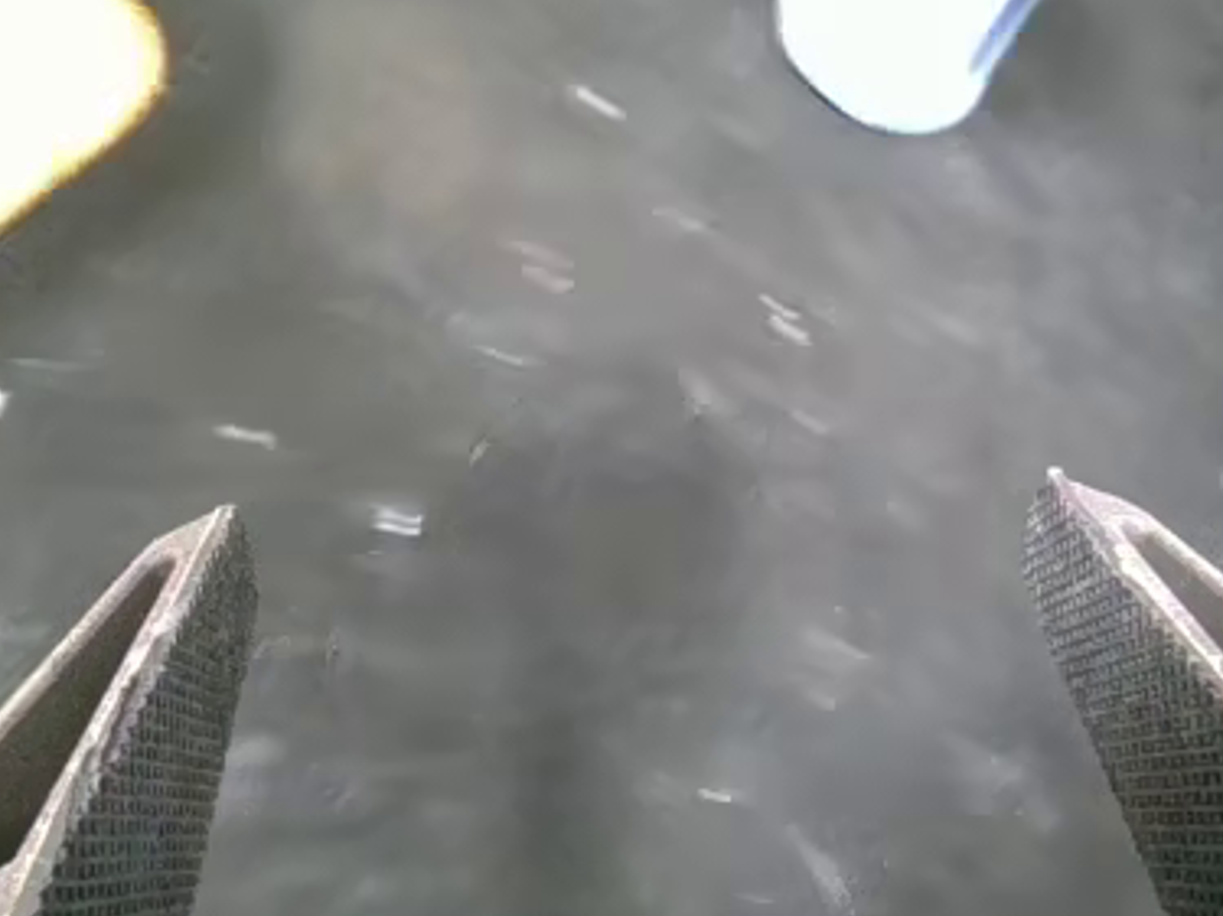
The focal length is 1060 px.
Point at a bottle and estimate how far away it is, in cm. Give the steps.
Pixel: (901, 47)
Edges: (784, 57), (1002, 57)
Size in the image = 1002 - 784 = 218 px
True size ≈ 5.3 cm
Depth = focal length * true size / size in the image = 1060 * 5.3 / 218 = 25.8 cm
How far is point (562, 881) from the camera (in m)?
0.203
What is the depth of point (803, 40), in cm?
26.4
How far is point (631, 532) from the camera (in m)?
0.226
